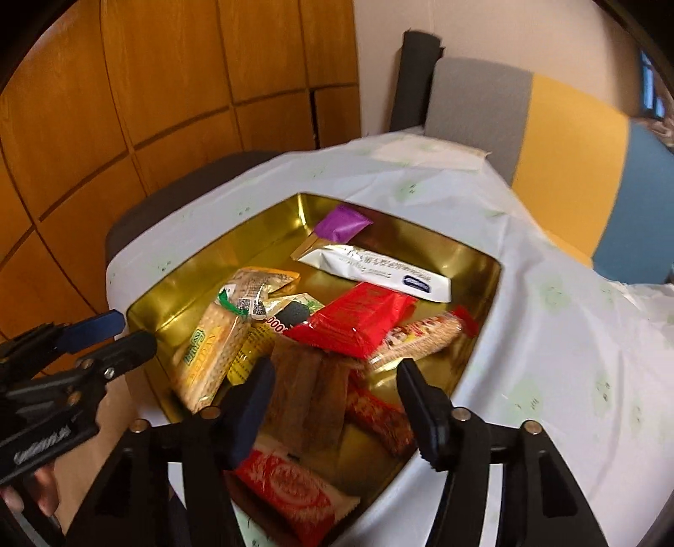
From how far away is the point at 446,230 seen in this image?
331 millimetres

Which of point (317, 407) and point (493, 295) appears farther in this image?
point (493, 295)

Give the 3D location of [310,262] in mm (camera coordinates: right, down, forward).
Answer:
(-27, -34, 284)

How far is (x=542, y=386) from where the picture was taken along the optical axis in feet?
0.572

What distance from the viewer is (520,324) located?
8.75 inches

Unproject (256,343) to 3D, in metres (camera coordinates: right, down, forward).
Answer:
(-0.063, 0.040, 0.199)

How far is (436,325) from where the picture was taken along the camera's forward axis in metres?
0.198

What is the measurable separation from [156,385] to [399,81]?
127.3 cm

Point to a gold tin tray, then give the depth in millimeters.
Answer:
(177,277), 251 millimeters

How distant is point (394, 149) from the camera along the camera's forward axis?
0.607 meters

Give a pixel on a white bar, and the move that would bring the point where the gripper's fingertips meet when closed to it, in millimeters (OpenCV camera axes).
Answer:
(379, 269), offset (45, -61, 135)

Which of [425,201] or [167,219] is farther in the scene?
[167,219]

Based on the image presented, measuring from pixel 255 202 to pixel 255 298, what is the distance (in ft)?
0.902

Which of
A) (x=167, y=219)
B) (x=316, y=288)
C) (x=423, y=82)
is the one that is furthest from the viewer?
(x=423, y=82)

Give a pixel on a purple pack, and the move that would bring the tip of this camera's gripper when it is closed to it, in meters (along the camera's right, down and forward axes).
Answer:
[341,222], offset (0.007, -0.118, 0.164)

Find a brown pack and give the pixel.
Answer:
(310, 391)

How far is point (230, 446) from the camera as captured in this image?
63 mm

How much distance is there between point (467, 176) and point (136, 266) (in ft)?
2.121

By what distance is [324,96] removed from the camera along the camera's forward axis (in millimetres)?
973

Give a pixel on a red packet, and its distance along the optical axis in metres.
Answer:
[358,317], 0.195 metres

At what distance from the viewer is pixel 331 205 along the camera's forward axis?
0.324 meters

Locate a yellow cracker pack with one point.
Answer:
(210, 358)

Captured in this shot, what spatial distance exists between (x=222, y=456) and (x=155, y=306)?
246 mm
